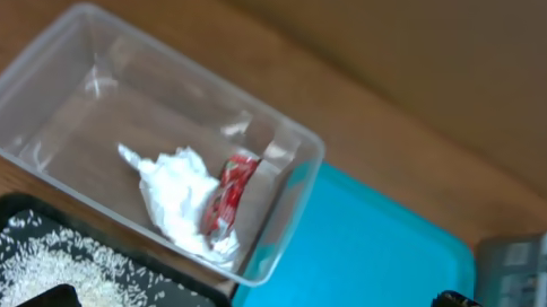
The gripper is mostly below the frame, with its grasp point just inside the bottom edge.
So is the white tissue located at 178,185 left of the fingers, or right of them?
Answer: left
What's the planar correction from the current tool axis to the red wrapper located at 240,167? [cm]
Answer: left 2.4 centimeters, down 12.4 centimeters
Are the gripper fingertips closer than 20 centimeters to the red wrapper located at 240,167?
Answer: no
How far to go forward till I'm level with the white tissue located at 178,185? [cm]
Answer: 29.7 centimeters
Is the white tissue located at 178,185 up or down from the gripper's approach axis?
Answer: down
